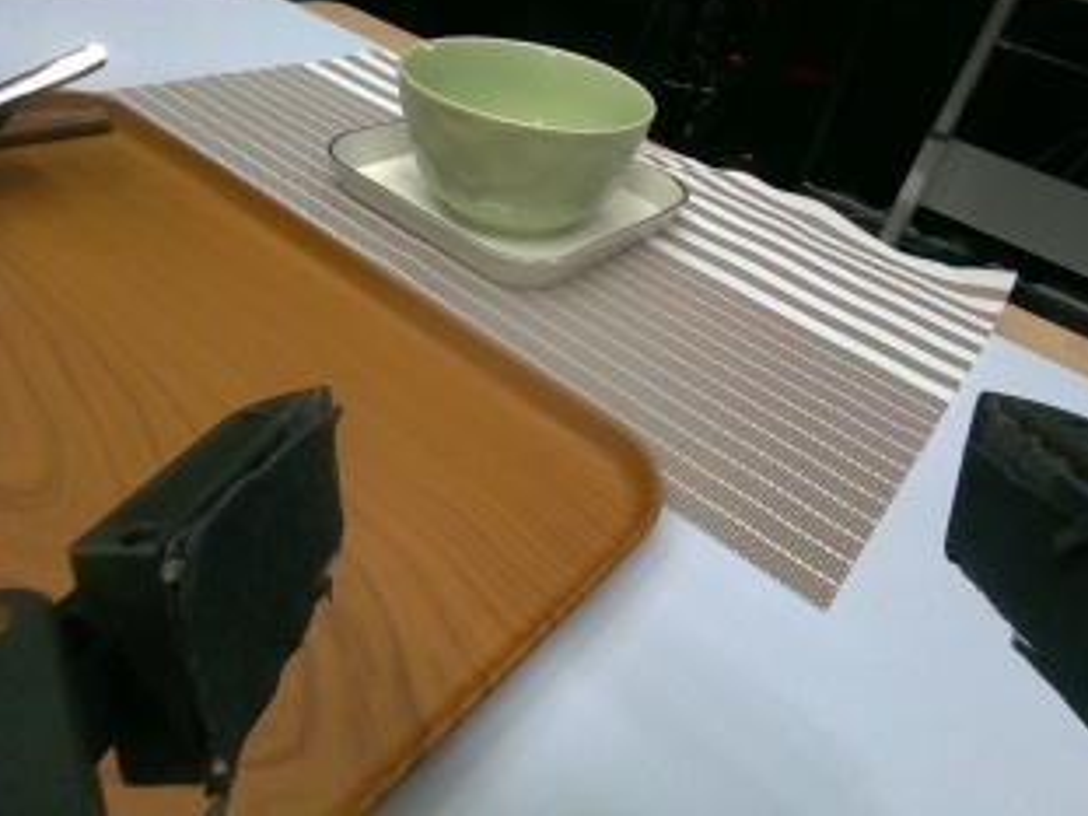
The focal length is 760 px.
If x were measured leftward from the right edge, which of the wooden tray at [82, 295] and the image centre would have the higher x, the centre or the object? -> the object
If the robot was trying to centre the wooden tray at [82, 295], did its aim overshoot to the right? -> yes
